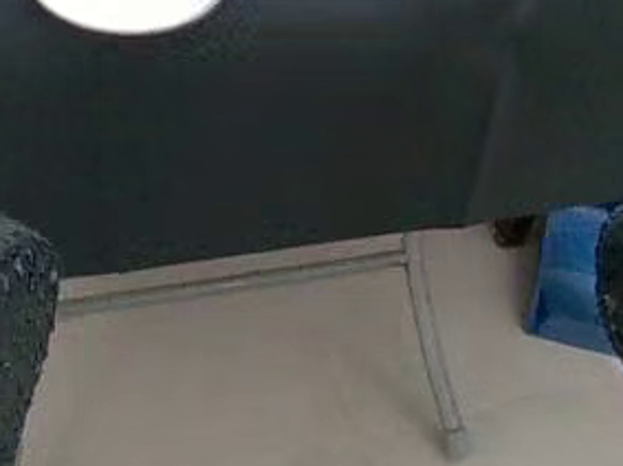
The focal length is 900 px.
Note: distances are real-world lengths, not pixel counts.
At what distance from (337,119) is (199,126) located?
0.139 ft

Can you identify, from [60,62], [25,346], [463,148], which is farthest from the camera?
[463,148]

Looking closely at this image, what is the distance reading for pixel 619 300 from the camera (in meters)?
0.100

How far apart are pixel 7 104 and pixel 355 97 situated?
0.099 metres

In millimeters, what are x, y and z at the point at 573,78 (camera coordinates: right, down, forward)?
(83, -50, 283)

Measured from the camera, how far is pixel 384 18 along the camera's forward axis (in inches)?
9.81

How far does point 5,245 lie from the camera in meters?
0.088

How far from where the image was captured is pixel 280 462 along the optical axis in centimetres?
90.0

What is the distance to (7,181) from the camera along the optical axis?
24.4cm

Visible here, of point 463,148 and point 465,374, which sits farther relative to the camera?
point 465,374

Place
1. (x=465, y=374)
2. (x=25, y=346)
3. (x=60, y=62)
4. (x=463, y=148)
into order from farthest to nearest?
1. (x=465, y=374)
2. (x=463, y=148)
3. (x=60, y=62)
4. (x=25, y=346)

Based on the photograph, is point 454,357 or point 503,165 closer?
point 503,165

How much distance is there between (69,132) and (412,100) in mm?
102

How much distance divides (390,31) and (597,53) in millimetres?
73

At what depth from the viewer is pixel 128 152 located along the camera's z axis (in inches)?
9.82

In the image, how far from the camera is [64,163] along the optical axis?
24.5 cm

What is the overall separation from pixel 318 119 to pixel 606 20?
0.095m

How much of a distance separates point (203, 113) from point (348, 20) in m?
0.048

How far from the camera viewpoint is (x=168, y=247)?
10.91 inches

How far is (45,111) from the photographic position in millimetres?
234

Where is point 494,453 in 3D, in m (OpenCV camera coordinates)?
(0.185, 0.224, 0.933)

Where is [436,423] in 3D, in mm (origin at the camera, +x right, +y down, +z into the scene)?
(128, 195, 943)

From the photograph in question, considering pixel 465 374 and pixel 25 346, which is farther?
pixel 465 374
